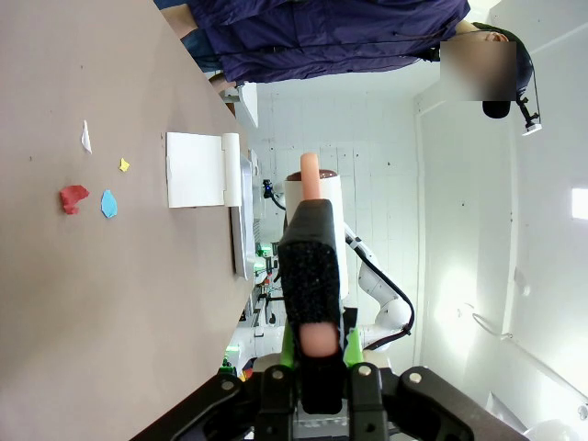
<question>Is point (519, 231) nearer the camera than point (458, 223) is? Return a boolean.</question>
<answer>true</answer>
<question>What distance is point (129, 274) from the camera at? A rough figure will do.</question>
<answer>0.3 m</answer>
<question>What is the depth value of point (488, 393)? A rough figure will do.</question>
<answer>2.4 m</answer>
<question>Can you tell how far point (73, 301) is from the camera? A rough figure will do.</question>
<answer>0.2 m</answer>
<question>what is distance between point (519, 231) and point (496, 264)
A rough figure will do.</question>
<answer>0.4 m</answer>
